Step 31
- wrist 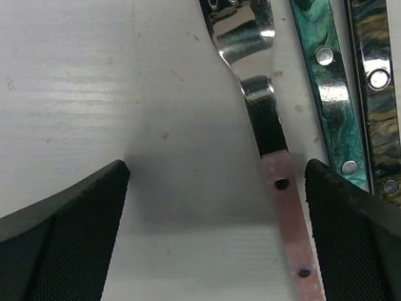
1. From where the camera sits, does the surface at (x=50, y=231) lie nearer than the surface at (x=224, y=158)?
Yes
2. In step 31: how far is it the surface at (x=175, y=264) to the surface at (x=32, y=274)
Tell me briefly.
Straight line: 90 millimeters.
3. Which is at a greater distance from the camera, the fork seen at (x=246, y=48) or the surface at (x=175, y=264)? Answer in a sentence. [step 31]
The surface at (x=175, y=264) lies farther out.
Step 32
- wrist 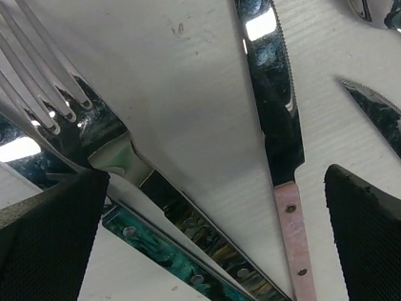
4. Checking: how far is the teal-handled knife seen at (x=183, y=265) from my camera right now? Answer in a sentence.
The teal-handled knife seen at (x=183, y=265) sits about 185 millimeters away.
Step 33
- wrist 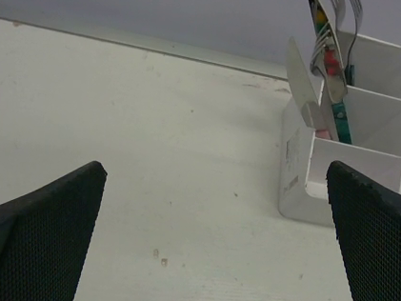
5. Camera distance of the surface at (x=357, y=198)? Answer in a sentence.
The surface at (x=357, y=198) sits about 111 millimeters away.
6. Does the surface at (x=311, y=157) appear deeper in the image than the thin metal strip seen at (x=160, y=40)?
No
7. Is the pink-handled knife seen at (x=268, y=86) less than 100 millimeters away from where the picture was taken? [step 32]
No
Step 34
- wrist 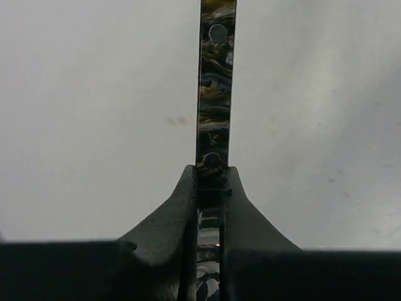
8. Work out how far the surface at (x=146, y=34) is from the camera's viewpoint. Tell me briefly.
Somewhere near 310 millimeters.
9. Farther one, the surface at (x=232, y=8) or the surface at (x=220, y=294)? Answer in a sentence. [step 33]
The surface at (x=232, y=8) is the more distant one.
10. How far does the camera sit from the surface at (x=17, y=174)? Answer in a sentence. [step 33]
I'd say 368 millimeters.
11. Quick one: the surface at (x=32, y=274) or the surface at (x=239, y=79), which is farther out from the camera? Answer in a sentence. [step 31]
I'd go with the surface at (x=239, y=79).
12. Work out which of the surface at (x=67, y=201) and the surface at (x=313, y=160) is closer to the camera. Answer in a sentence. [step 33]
I'd say the surface at (x=67, y=201).
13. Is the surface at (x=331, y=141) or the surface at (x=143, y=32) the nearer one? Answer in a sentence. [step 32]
The surface at (x=143, y=32) is closer.
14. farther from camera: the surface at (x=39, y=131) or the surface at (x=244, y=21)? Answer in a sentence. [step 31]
My answer is the surface at (x=39, y=131).
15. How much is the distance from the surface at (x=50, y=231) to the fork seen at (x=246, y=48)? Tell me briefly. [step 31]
About 86 millimeters, straight-line.
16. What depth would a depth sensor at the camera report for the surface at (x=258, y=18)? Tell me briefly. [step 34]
256 millimeters, roughly.
